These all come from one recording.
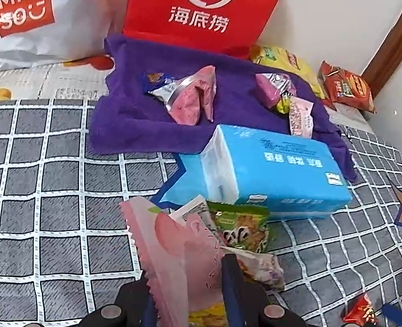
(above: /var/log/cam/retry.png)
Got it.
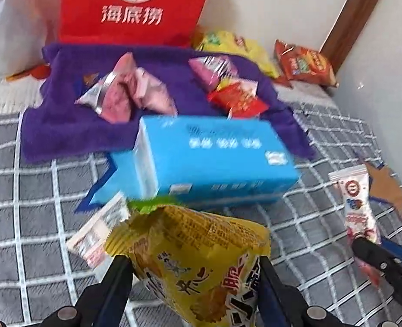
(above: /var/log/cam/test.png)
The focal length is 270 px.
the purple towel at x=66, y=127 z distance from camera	24.3 centimetres
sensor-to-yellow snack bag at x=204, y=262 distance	9.4 centimetres
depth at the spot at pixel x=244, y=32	58.8 centimetres
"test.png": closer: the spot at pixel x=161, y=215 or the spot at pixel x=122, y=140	the spot at pixel x=161, y=215
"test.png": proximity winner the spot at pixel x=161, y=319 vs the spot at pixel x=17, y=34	the spot at pixel x=161, y=319
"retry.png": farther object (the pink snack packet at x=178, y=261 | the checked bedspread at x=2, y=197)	the checked bedspread
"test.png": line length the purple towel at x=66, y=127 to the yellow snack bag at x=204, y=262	21.6 centimetres
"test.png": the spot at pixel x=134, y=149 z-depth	29.1 centimetres
